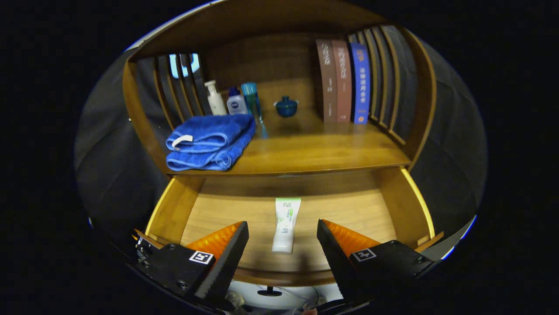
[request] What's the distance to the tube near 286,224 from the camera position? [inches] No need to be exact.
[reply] 10 inches
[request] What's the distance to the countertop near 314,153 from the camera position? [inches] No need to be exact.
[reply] 10 inches
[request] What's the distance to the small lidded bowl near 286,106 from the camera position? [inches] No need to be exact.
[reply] 15 inches
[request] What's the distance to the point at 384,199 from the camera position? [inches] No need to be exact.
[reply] 10 inches
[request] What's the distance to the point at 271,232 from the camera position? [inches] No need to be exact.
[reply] 10 inches
